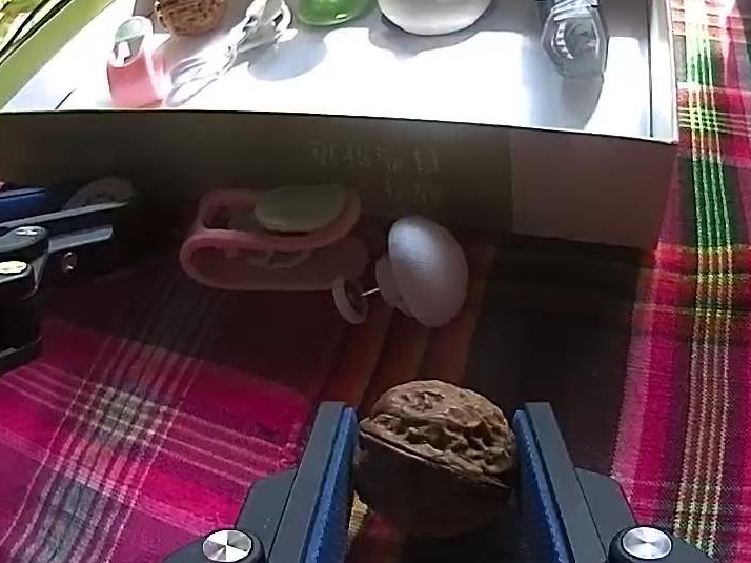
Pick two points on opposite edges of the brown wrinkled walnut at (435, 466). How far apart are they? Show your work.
Real span ≈ 2.8 cm
Edges: (426, 536), (446, 383)
Span in the image = √((446 - 426)² + (536 - 383)²) = 154 px
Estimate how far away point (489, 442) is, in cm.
11.1
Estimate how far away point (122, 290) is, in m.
0.174
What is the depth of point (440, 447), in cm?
10.8
